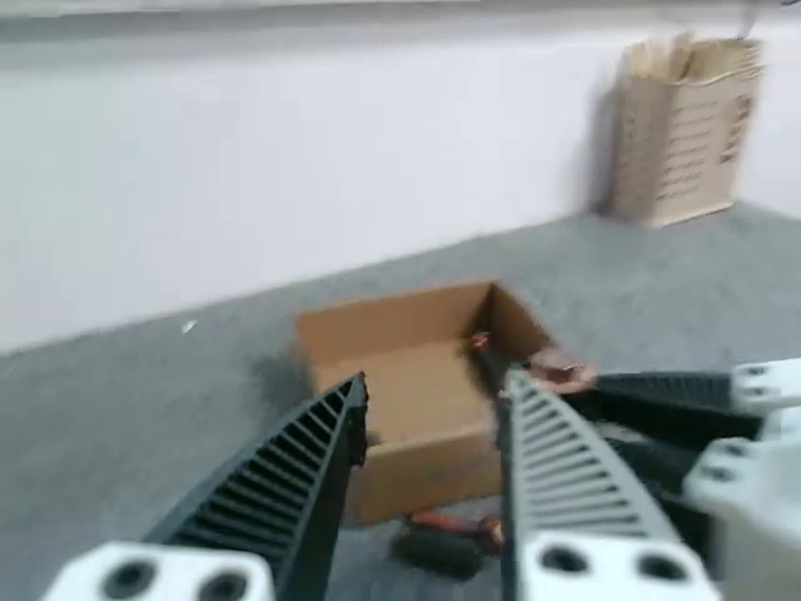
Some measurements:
* **object width the tan slatted container at (681,127) (centimetres):** 15
